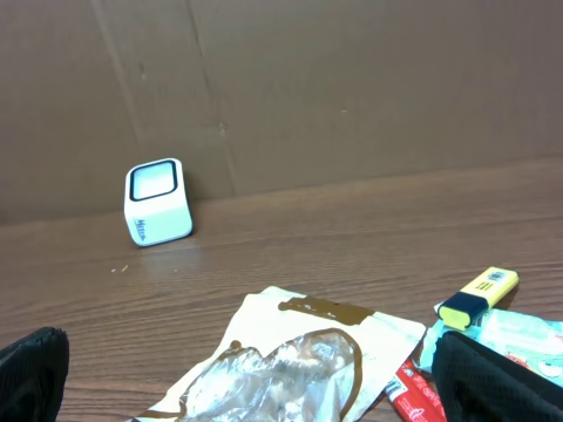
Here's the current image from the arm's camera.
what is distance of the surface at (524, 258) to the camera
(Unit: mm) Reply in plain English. The distance between the lens and the surface at (524, 258) is 386 millimeters.
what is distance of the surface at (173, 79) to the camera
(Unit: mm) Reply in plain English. The distance between the lens and the surface at (173, 79) is 572 millimeters.
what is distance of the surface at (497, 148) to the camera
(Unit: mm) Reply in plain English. The distance between the lens and the surface at (497, 148) is 578 millimeters.
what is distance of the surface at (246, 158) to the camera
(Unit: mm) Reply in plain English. The distance between the lens and the surface at (246, 158) is 623 millimeters.
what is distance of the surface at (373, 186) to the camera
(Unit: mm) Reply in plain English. The distance between the lens and the surface at (373, 186) is 589 millimeters.
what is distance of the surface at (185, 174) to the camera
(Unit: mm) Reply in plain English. The distance between the lens and the surface at (185, 174) is 646 millimeters.
